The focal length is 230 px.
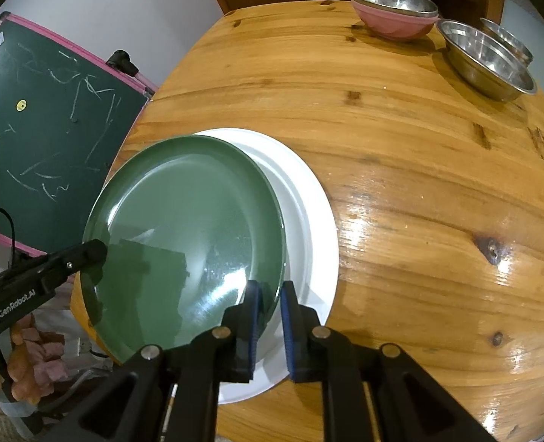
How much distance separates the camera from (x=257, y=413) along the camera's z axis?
0.126 metres

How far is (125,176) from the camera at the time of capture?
173mm

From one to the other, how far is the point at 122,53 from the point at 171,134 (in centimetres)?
46.3

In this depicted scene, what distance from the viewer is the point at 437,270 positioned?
0.419ft

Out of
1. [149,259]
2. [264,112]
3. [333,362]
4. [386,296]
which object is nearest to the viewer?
[333,362]

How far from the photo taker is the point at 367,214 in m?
0.154

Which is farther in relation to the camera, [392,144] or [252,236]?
[392,144]

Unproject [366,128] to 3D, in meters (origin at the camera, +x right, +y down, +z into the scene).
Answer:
(0.081, -0.080, 0.175)

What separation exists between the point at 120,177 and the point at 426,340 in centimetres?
27.4

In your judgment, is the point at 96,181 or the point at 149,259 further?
the point at 96,181

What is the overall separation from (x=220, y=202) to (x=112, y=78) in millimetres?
582

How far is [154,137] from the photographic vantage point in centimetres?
24.8

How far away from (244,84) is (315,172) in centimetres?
14.9

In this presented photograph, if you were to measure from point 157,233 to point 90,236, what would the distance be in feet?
0.254

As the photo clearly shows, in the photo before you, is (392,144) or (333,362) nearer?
(333,362)

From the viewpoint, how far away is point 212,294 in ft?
0.463

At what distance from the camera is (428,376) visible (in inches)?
1.90

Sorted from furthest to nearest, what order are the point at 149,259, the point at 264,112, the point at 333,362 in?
the point at 264,112 > the point at 149,259 > the point at 333,362

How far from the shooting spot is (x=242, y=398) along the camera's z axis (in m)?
0.116

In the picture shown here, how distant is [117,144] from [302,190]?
547mm

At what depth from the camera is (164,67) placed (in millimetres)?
813

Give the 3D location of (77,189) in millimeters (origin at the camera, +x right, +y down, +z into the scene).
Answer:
(-458, -78, 400)

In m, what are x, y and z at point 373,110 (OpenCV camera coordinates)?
(0.093, -0.101, 0.179)
